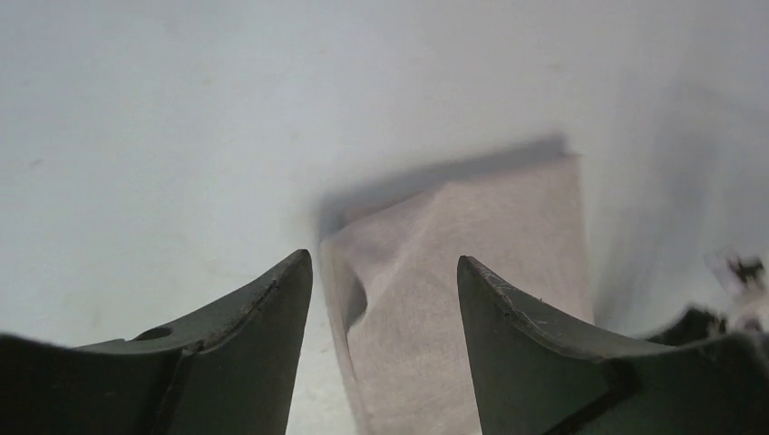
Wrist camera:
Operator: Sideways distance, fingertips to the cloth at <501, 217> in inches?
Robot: right 4
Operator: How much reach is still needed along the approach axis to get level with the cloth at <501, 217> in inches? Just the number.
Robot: 6
